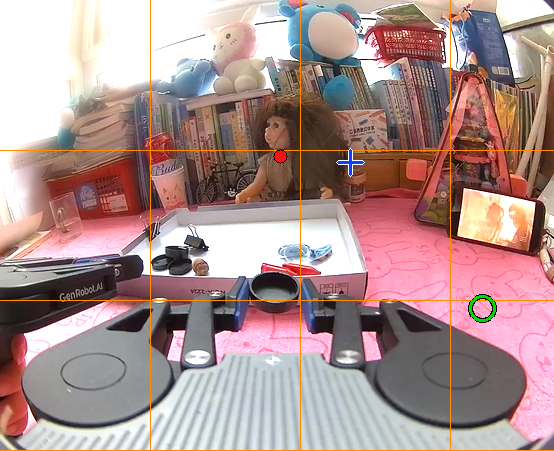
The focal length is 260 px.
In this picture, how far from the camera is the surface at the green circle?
18.1 cm, roughly.
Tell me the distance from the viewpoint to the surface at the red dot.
Roughly 47.7 cm from the viewpoint.
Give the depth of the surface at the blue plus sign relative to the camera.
Roughly 52.7 cm.
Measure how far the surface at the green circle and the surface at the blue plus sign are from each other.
Somewhere around 40.8 cm.
